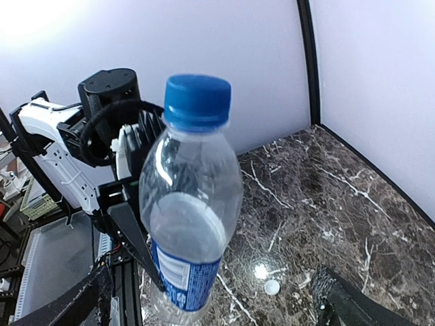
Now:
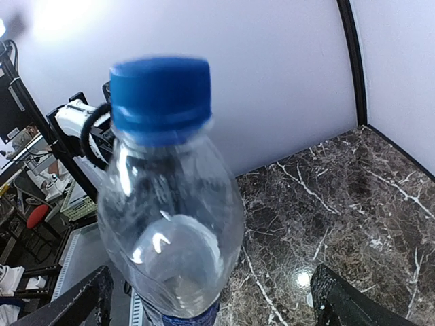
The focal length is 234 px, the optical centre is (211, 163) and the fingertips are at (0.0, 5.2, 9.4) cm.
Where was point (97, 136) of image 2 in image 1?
[65, 130]
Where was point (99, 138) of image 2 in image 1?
[67, 132]
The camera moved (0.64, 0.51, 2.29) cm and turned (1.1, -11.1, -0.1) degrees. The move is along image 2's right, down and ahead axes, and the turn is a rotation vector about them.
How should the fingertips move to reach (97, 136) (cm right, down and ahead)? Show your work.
Same point in image 1: (65, 130)
Lens distortion: too large to triangulate
Estimated depth ≈ 27.6 cm
Right of the camera ≈ -14.7 cm
Down from the camera ≈ -3.5 cm
From the fingertips = (right, down, depth) - fingertips = (-14.7, -3.5, 27.6) - (0.0, 5.2, 9.4) = (-14.7, -8.7, 18.2) cm
Is that point where the fingertips would close? no
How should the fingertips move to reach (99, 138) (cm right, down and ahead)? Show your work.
Same point in image 1: (67, 132)
Lens distortion: too large to triangulate
Estimated depth ≈ 27.4 cm
Right of the camera ≈ -14.3 cm
Down from the camera ≈ -3.2 cm
From the fingertips = (right, down, depth) - fingertips = (-14.3, -3.2, 27.4) - (0.0, 5.2, 9.4) = (-14.3, -8.4, 18.0) cm
Is that point where the fingertips would close? no
